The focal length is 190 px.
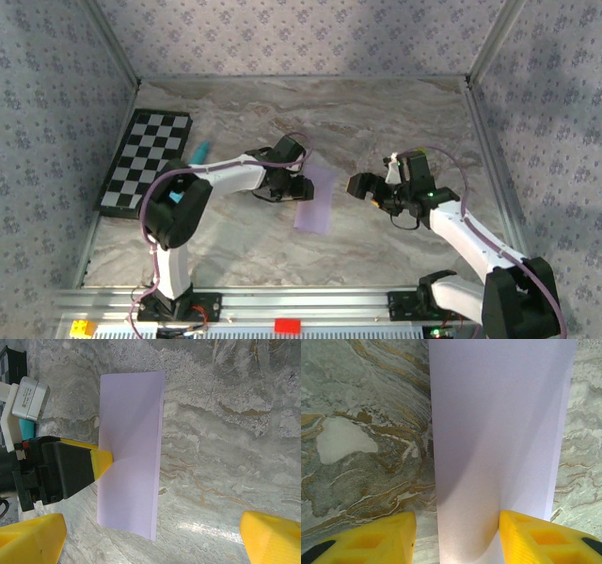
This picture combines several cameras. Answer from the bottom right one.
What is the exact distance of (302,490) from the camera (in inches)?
2.85

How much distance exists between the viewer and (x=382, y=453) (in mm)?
81

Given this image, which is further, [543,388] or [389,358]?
[543,388]

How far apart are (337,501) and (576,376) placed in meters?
0.149

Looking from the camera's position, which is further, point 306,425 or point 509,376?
point 509,376

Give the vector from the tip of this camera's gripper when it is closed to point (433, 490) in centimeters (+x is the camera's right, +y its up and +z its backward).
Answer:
(-1.2, 1.5, -0.2)

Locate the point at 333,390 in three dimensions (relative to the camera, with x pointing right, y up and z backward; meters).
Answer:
(-0.045, 0.023, -0.068)

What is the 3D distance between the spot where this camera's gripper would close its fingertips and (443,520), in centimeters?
1.1

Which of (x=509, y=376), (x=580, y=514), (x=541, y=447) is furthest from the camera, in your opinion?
(x=580, y=514)

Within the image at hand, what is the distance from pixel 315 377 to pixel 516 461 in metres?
0.099

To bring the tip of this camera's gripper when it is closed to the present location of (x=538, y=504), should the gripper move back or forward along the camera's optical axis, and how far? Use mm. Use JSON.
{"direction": "forward", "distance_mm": 34}

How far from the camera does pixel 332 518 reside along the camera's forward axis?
0.261 ft

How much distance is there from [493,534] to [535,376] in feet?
0.306

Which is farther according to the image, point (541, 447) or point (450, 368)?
point (541, 447)

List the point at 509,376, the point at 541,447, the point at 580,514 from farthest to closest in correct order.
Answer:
the point at 580,514, the point at 541,447, the point at 509,376

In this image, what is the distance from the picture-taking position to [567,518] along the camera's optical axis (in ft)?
0.495

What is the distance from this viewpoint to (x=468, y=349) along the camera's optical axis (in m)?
0.080

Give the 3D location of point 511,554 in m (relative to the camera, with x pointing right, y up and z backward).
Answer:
(0.024, -0.043, -0.076)

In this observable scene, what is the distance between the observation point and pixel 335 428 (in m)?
0.071

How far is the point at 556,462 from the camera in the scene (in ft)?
0.410

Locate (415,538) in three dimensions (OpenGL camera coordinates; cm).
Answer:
(-2.0, -4.7, -9.9)

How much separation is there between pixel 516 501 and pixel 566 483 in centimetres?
5.3

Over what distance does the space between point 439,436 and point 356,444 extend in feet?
0.117

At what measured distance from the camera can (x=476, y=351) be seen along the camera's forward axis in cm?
8.1

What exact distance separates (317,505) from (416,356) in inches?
2.93

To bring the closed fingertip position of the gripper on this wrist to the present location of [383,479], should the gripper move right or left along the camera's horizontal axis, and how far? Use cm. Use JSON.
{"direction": "left", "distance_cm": 3.3}

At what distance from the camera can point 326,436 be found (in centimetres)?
7.1
